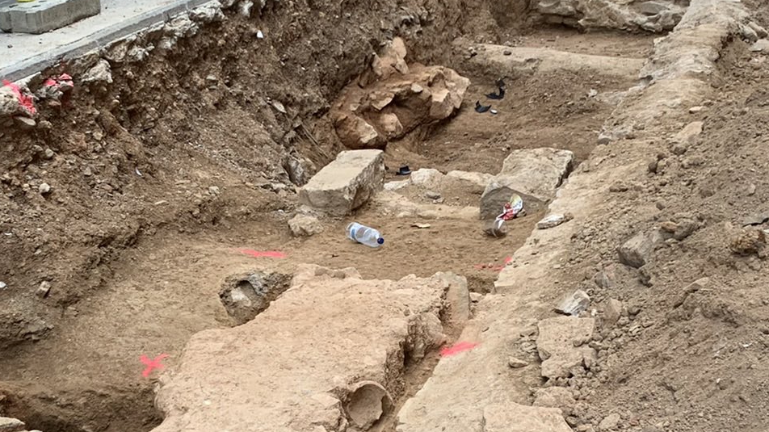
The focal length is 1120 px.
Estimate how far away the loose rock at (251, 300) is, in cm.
491.4
